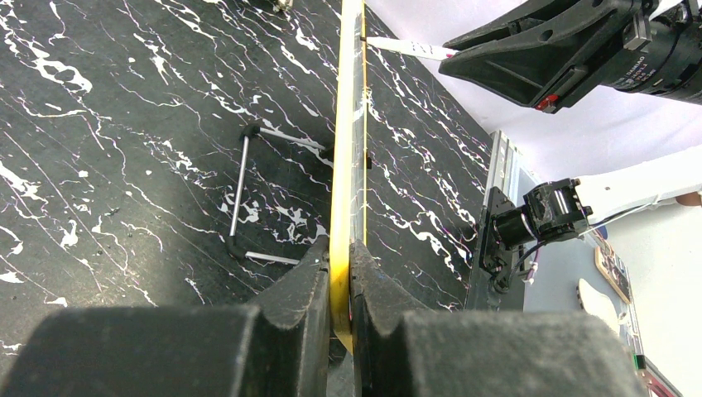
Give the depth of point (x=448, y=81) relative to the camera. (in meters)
Close to 0.749 m.
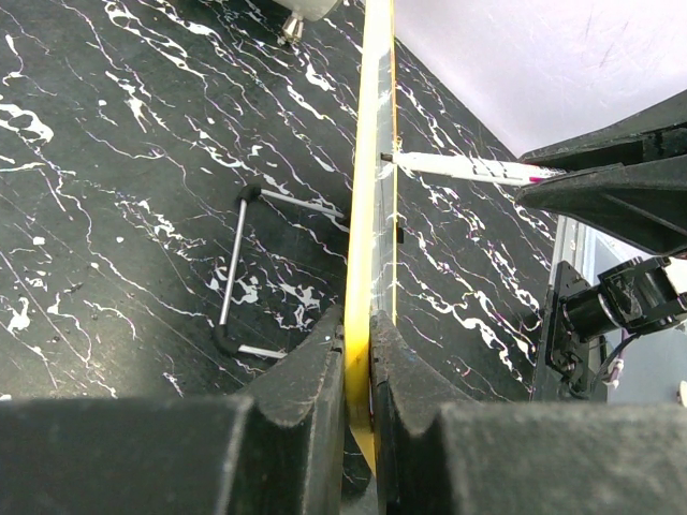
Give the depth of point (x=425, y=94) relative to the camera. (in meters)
Close to 0.687 m.
